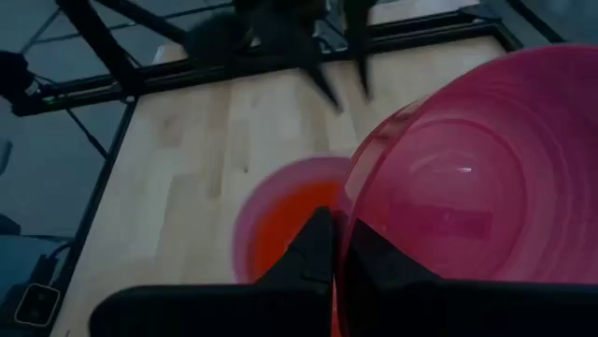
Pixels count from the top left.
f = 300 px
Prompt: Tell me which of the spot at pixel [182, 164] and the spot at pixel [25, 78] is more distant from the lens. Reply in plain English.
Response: The spot at pixel [25, 78], by depth.

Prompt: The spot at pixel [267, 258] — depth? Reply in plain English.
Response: The spot at pixel [267, 258] sits about 25.8 cm away.

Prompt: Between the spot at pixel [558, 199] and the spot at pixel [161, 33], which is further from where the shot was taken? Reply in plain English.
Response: The spot at pixel [161, 33].

